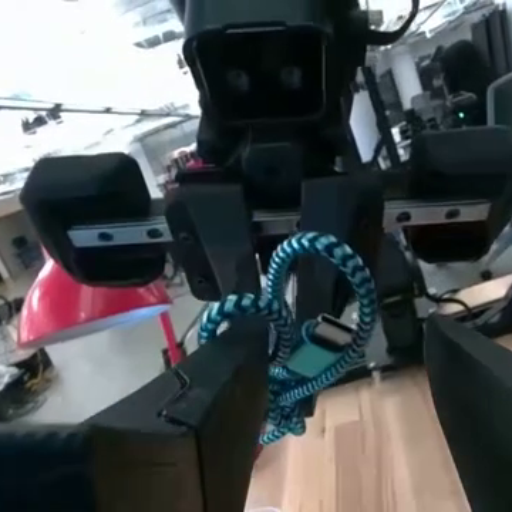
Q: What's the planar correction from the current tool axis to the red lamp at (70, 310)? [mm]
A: 197 mm left, 99 mm down
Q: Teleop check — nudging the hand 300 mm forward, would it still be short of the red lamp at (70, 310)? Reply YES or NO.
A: NO
